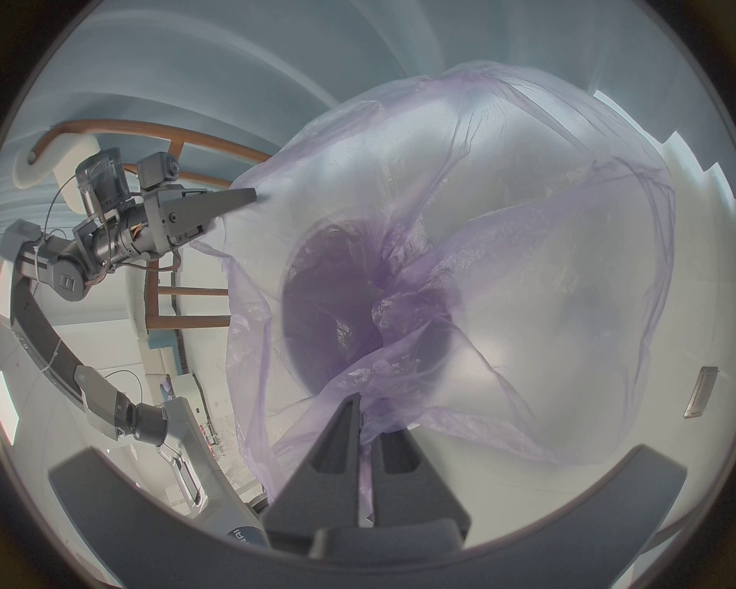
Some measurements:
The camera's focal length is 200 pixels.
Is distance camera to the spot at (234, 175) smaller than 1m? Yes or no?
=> yes
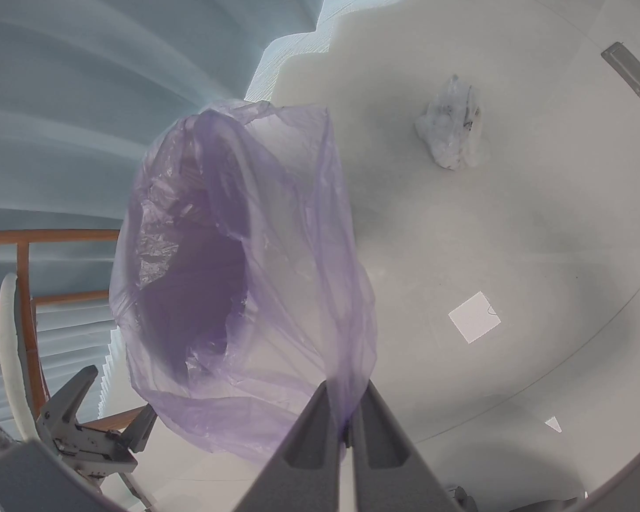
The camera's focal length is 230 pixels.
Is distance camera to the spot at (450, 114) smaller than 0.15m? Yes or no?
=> no
